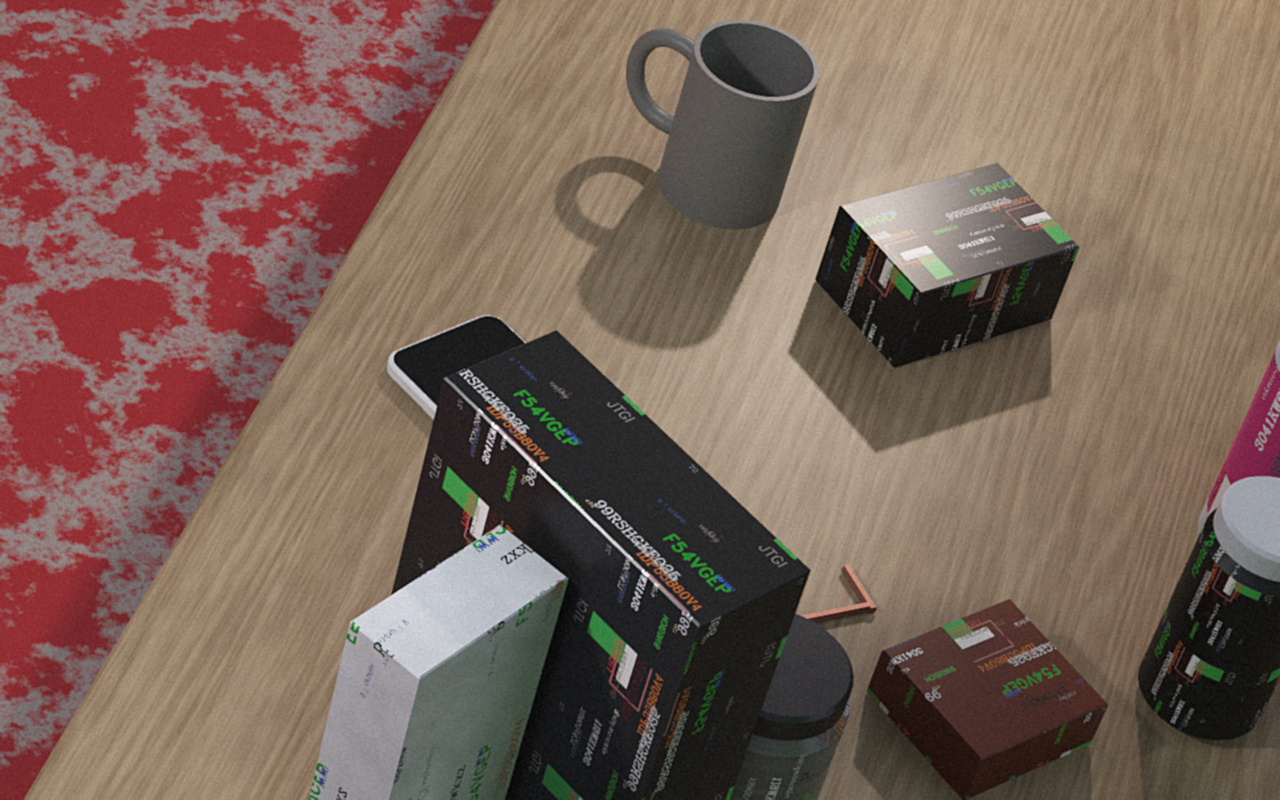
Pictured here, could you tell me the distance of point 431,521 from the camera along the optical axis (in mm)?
1467

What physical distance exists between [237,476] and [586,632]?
294 mm

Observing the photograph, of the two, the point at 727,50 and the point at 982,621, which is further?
the point at 727,50

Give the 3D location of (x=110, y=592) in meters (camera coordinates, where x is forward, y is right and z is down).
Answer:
(2.558, -0.381, 0.139)

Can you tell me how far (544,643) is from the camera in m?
1.421

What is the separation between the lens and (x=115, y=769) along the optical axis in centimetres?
150.4

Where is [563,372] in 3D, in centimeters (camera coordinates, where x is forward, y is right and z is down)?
(144.2, -3.1, -1.1)

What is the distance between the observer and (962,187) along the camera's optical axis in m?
1.841

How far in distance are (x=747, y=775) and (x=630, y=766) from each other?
7.9 cm

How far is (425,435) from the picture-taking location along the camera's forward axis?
1695 mm

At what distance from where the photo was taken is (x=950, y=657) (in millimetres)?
1619

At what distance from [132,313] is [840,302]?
1.074 metres

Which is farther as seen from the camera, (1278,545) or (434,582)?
(1278,545)

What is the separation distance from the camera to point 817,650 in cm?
149.4

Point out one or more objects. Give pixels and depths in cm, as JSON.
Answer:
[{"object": "mug", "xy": [729, 118], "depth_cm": 181.0}]

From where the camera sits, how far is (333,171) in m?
2.957

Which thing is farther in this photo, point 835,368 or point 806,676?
point 835,368

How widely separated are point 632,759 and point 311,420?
0.337 metres
